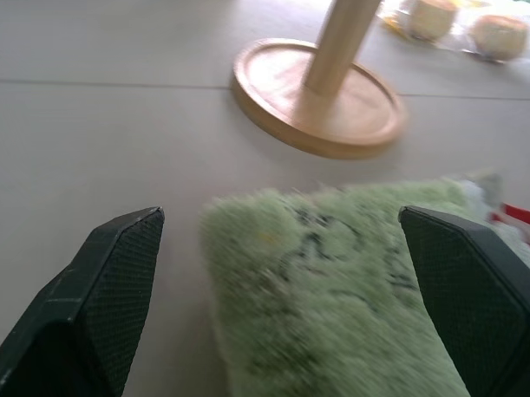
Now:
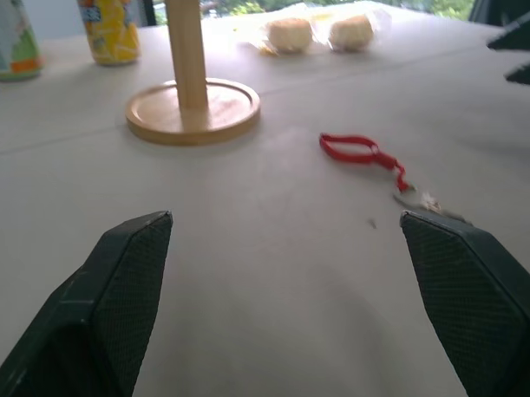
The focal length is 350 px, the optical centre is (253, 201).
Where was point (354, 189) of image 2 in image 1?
out of view
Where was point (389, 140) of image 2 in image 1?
out of view
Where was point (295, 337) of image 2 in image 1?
out of view
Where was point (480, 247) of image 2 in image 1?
on the gripper
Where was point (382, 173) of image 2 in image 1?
out of view
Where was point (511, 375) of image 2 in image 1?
on the gripper
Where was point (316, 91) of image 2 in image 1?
[463, 112]
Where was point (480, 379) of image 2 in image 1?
on the gripper
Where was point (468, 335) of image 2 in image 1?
on the gripper
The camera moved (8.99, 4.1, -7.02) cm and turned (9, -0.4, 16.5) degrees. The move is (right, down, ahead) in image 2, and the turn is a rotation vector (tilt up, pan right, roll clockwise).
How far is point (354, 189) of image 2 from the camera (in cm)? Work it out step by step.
Same point in image 1: out of view, so can't triangulate
Depth by eye ≈ 22.6 cm
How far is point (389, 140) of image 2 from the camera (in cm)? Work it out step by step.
Same point in image 1: out of view, so can't triangulate
Depth by eye ≈ 27.9 cm
